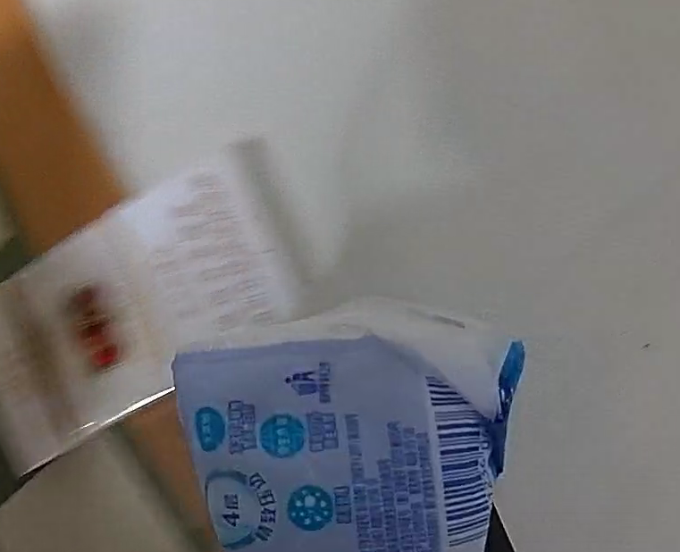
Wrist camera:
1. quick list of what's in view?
blue and white printed packet, blurry white printed item with red spots, pale surface, orange-brown strip
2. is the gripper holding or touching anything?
can't tell, gripper isn't clearly visible
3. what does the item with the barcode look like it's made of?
It looks like thin, flexible plastic packaging.
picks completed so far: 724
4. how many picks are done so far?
724 picks have been completed so far.
5. Estimate depth: the spot at pixel (621, 126). Answer in mm.
around 142 mm
6. How far is the spot at pixel (645, 543) from where the picture was taken? Answer in mm.
around 129 mm
